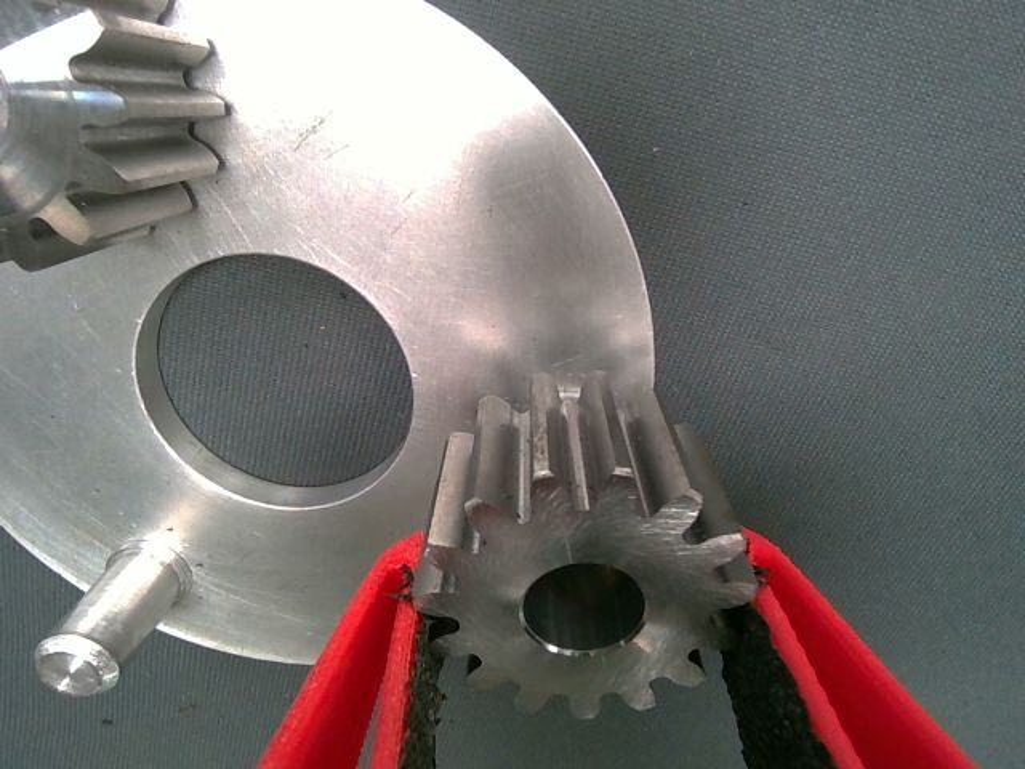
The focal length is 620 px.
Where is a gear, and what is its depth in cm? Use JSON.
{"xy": [550, 556], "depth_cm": 7.2}
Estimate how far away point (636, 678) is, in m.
0.08
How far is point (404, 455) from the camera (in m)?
0.12
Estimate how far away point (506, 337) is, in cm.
10.6
